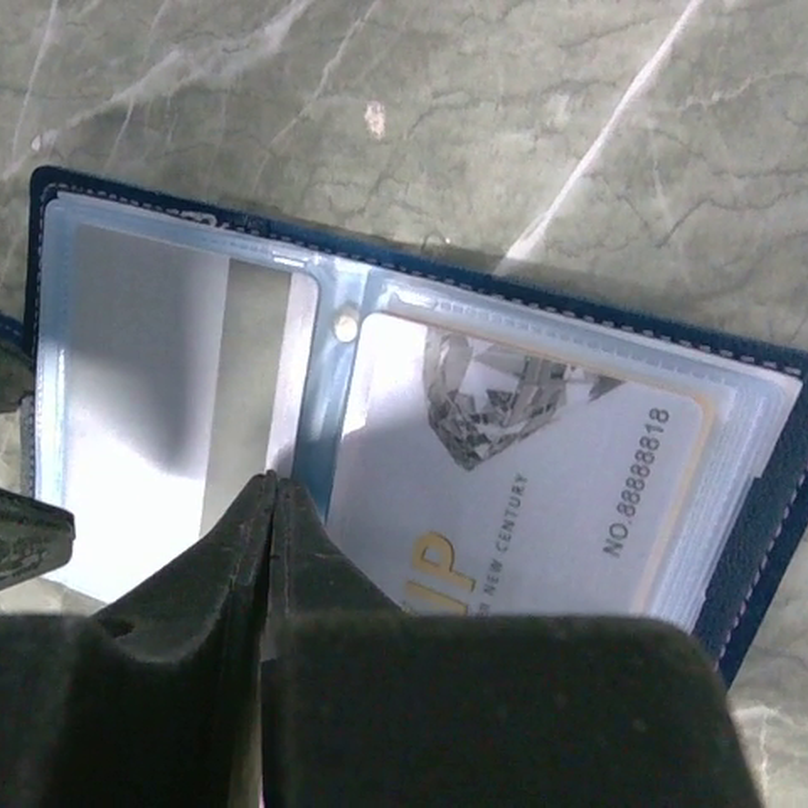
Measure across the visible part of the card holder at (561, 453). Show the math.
Physical span: about 15.3 cm
Edges: (36, 373), (795, 548)
Span in pixels = sqrt((795 - 36)^2 + (548 - 373)^2) = 779 px
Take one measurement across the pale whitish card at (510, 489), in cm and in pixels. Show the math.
Physical span: about 5.8 cm
Edges: (342, 449), (674, 529)
Span in pixels = sqrt((674 - 342)^2 + (529 - 449)^2) = 342 px
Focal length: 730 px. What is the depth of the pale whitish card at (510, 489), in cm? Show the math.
Distance from the camera = focal length * physical span / span in pixels = 730 * 5.8 / 342 = 12.4 cm
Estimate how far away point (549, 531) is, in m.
0.124
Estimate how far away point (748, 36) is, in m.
0.102
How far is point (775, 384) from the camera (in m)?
0.111
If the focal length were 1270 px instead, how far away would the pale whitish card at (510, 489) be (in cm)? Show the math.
Distance from the camera = focal length * physical span / span in pixels = 1270 * 5.8 / 342 = 21.5 cm
